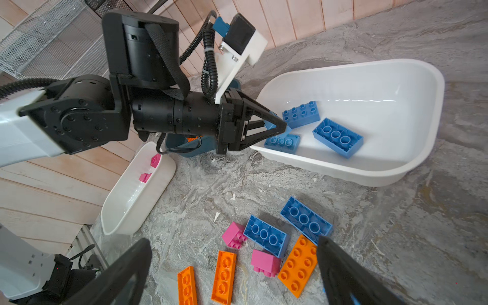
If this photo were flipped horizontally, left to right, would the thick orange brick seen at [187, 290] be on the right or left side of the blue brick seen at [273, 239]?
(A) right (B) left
(A)
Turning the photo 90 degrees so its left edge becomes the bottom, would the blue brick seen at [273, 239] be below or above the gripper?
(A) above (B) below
(A)
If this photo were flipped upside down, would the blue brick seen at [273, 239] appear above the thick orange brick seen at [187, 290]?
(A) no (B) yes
(A)
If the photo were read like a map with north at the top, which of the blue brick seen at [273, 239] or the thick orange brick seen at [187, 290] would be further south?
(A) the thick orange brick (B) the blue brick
(A)
